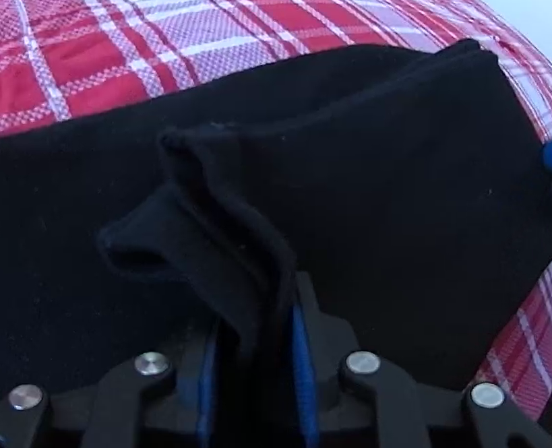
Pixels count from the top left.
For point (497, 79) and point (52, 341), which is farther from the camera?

point (497, 79)

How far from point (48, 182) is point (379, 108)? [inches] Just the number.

5.0

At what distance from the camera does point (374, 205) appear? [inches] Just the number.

5.8

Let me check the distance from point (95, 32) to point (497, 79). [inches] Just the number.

8.6

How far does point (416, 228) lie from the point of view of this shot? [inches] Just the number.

6.1

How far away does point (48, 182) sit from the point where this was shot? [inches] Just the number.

4.3

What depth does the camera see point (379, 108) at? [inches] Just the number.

6.3

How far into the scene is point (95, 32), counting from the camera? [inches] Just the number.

6.6

